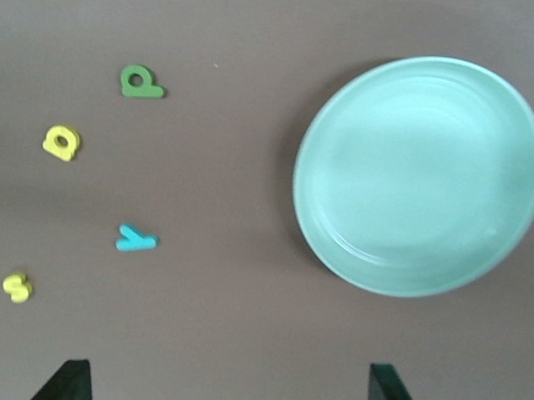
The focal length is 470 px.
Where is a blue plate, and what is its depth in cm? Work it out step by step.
Location: (421, 168)
Opposite edges: (420, 57), (420, 295)
Span in pixels = 295 - 57 = 238 px
Physical span ~ 19.9 cm
Depth = focal length * physical span / span in pixels = 470 * 19.9 / 238 = 39.3 cm
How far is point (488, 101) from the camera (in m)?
0.364
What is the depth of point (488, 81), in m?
0.350
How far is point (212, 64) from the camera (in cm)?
36.8
